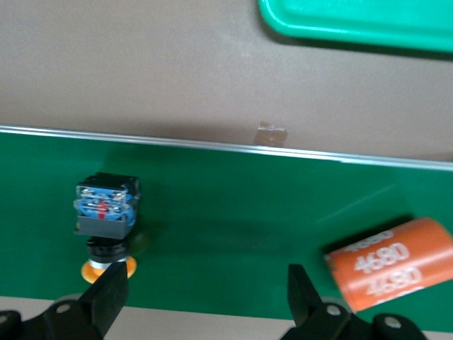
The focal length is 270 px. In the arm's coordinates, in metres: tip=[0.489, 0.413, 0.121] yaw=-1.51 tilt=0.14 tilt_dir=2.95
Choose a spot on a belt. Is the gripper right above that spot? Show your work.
Belt: at (212, 227)
Going straight down, the gripper lands at: (216, 229)
Gap right in the image ≈ -0.003 m
Gap up in the image ≈ 0.002 m
Image right, in the arm's axes = (cos(yaw), sin(yaw)) = (cos(-1.51), sin(-1.51)) = (0.061, -0.998)
Image up, in the arm's axes = (-sin(yaw), cos(yaw)) = (0.998, 0.061)
Move = gap right * image right + gap up * image up = -0.003 * (0.061, -0.998) + 0.002 * (0.998, 0.061) = (0.002, 0.003) m
New position = tip + move = (0.489, 0.413) + (0.002, 0.003) = (0.491, 0.416) m
Distance to move = sqrt(0.002^2 + 0.003^2) = 0.004 m
Lined up (within 0.02 m)? 0.004 < 0.02, so yes
